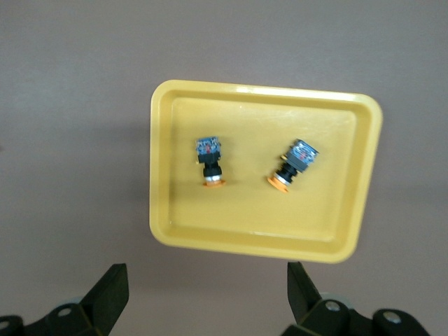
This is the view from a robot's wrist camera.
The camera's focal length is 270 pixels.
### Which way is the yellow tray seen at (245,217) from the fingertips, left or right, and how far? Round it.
right 5 cm

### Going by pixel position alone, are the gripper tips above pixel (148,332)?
yes

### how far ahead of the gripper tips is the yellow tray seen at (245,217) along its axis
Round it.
approximately 29 cm

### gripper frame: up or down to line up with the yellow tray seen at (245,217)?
down

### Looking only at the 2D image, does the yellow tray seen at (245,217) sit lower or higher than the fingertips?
higher

